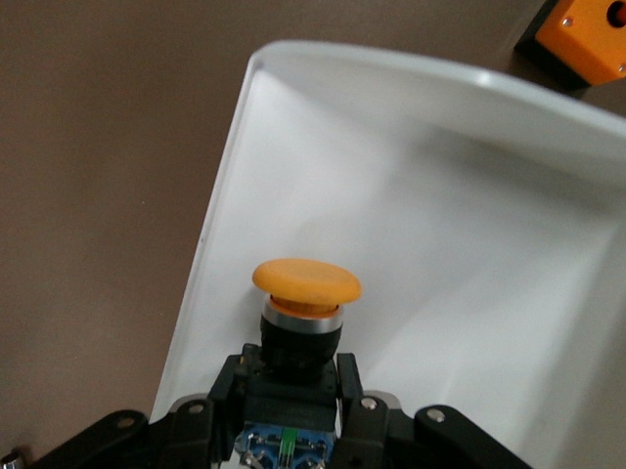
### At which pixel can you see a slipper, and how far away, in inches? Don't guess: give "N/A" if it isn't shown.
N/A

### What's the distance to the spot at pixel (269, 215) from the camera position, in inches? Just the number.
7

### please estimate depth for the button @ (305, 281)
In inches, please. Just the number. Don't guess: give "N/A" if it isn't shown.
5

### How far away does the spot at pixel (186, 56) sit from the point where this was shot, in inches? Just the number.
14

